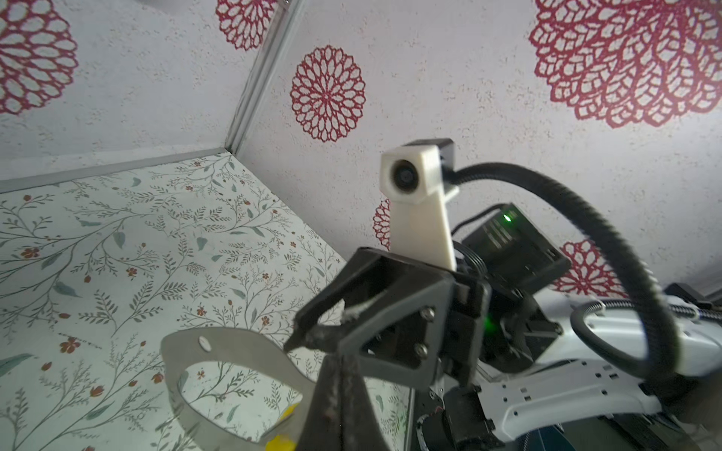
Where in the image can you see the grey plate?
(234,346)

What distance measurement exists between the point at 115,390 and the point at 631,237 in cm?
91.3

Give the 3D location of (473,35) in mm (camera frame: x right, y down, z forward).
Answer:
(272, -355, 510)

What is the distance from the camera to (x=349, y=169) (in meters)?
0.695

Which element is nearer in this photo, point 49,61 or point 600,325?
point 600,325

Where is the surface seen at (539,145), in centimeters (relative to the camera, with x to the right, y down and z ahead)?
(42.3, -15.4, 53.2)

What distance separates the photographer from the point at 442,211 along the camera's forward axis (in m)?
0.161

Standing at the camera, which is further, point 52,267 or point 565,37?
point 565,37

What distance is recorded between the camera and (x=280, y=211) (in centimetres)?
67.8

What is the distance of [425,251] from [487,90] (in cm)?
51.9

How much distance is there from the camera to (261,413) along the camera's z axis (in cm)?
35.9

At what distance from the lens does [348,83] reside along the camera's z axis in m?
0.624

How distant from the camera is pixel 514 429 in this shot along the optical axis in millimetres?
370

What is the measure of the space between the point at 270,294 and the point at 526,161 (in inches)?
23.66

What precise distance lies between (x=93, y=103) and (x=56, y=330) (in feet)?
1.113

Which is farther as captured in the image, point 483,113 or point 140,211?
point 483,113

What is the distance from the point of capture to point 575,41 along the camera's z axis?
46.2 centimetres

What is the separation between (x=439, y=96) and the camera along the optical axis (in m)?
0.566
